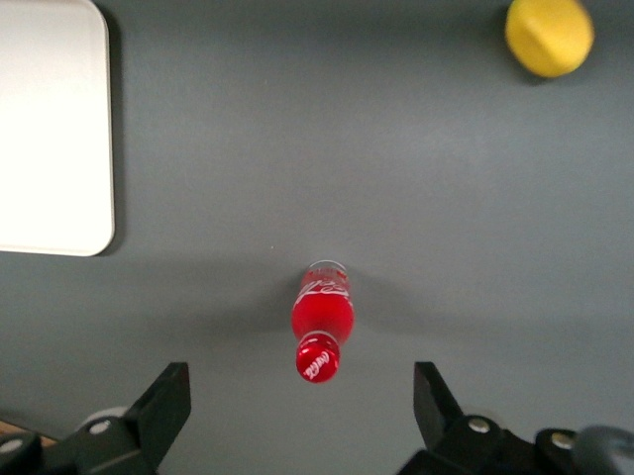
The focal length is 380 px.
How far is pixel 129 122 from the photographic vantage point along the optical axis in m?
0.399

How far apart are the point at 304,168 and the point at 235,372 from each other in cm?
24.6

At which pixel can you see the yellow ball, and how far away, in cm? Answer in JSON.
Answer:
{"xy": [549, 35], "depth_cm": 33.2}

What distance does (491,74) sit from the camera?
1.252 ft

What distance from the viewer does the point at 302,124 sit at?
0.394 meters

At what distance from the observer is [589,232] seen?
0.403 meters

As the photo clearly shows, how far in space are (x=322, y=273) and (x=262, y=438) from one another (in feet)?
0.752

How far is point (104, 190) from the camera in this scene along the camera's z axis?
0.410m

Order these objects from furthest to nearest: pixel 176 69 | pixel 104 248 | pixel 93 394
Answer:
pixel 93 394, pixel 104 248, pixel 176 69

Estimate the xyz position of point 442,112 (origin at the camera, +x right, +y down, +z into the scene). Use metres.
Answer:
(0.123, -0.129, 0.388)

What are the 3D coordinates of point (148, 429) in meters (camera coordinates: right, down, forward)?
(-0.050, 0.056, 0.110)

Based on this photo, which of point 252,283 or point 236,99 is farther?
point 252,283

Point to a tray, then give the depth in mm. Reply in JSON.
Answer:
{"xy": [55, 125], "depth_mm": 402}

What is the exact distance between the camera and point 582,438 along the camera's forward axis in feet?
0.293

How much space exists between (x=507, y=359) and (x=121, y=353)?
44.3 centimetres

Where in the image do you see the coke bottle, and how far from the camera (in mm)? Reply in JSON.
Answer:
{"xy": [322, 332], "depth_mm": 261}

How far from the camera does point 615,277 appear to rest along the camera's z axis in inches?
16.12

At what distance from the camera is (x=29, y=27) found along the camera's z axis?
1.269 ft

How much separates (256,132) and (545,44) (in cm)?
28.0

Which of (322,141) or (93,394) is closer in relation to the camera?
(322,141)
